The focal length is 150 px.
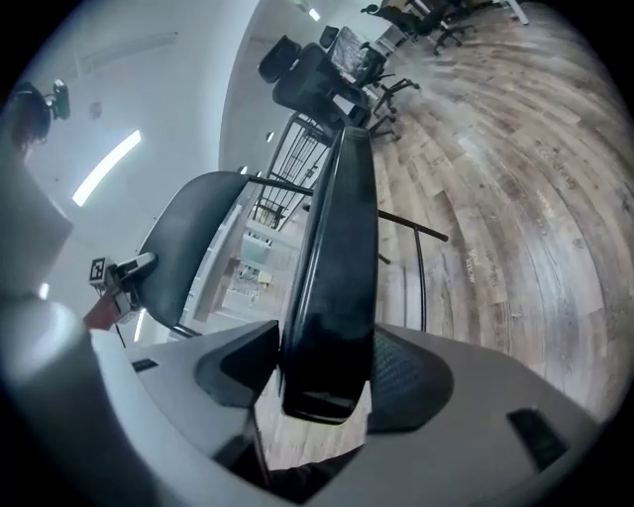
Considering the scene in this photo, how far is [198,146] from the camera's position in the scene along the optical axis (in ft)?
8.026

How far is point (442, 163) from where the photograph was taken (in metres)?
0.582

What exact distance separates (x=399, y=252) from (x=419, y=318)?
0.326 m

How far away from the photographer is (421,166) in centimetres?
70.8

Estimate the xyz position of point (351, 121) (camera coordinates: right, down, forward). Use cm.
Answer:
(24.7, -96.3, 90.4)

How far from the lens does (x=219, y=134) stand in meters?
2.235

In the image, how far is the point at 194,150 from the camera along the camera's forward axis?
8.286 ft

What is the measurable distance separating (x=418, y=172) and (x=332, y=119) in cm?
75.5

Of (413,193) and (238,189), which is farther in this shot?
(413,193)

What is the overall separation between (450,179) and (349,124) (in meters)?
0.834

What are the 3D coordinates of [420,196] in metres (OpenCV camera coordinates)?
(0.531, -0.277, 0.666)

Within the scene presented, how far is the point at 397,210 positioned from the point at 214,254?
38.09 inches

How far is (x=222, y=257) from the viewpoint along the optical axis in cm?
61.8

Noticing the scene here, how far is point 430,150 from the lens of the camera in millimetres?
669

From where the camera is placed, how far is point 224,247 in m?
0.629
